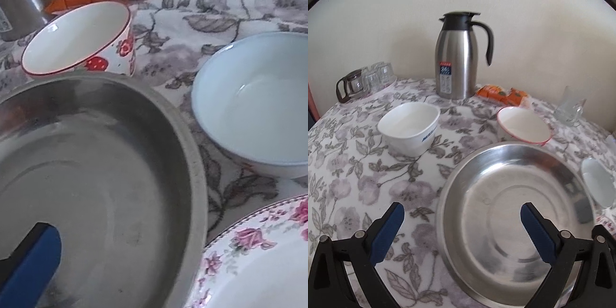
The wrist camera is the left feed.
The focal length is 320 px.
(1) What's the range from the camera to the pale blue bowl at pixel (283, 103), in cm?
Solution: 20.9 centimeters
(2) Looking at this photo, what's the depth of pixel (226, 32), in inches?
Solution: 11.9 inches
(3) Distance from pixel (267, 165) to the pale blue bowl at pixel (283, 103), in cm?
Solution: 7.6 centimeters
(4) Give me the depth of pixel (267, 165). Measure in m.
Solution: 0.154 meters
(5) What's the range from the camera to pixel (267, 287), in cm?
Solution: 16.2 centimeters
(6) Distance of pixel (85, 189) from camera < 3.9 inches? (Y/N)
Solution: N
